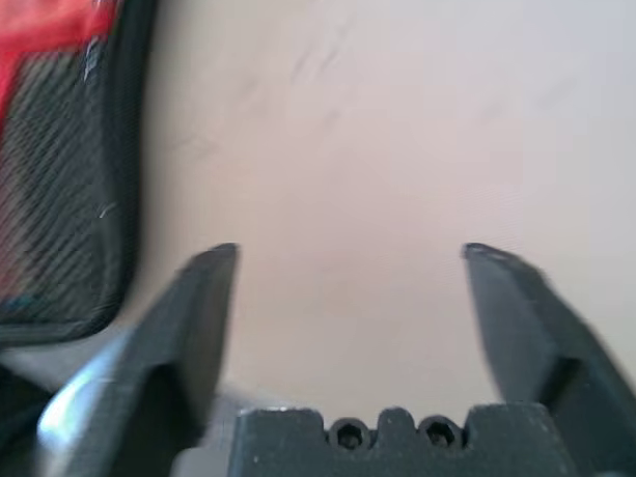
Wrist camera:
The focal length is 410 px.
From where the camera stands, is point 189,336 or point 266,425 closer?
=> point 266,425
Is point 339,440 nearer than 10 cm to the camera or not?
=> yep
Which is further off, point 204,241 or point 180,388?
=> point 204,241
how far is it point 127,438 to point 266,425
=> approximately 2.4 cm
